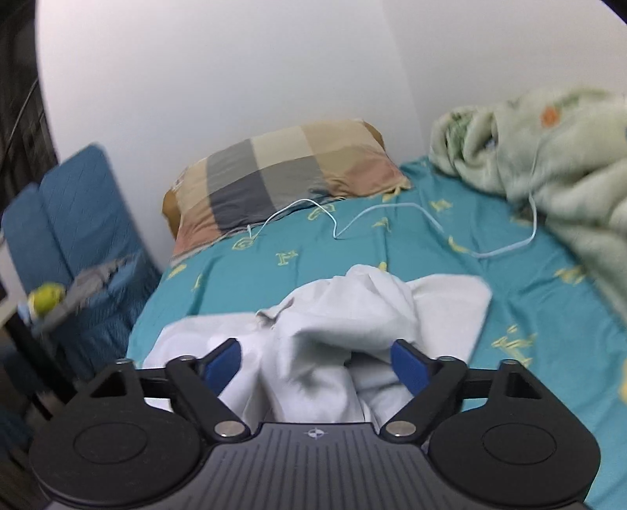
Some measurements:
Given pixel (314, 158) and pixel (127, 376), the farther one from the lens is pixel (314, 158).
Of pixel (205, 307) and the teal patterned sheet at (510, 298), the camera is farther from pixel (205, 307).
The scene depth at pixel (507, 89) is 0.60 m.
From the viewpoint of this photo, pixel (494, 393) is 0.07 m away.
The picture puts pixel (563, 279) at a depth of 0.27 m.
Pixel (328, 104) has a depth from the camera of 1.00 m.
